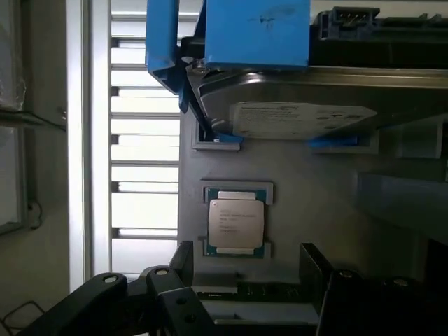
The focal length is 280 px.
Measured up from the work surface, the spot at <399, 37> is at 150 mm.
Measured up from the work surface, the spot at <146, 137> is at 0 mm.
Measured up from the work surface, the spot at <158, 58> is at 160 mm.
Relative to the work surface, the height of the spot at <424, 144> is 20 mm.
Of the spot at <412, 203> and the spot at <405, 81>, the spot at <412, 203> is lower.
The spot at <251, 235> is 16 mm above the work surface.
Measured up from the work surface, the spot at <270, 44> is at 157 mm.
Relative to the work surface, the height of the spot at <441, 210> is 94 mm.
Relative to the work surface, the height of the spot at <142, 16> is 0 mm.
